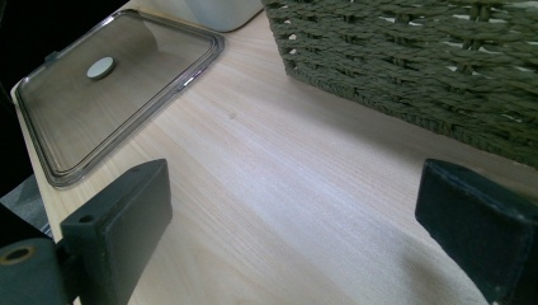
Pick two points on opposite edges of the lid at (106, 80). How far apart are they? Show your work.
True span ≈ 20.4 cm
Opposite edges: (35, 144), (174, 21)
Span in pixels = √((174 - 35)² + (144 - 21)²) = 186 px
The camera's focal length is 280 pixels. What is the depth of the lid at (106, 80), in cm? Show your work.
Distance from the camera = focal length · true span / span in pixels = 280 · 20.4 / 186 = 30.7 cm
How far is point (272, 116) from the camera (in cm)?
19.3
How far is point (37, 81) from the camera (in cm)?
38.9
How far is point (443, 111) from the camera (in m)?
0.13
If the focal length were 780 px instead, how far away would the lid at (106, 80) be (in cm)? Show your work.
Distance from the camera = focal length · true span / span in pixels = 780 · 20.4 / 186 = 85.5 cm
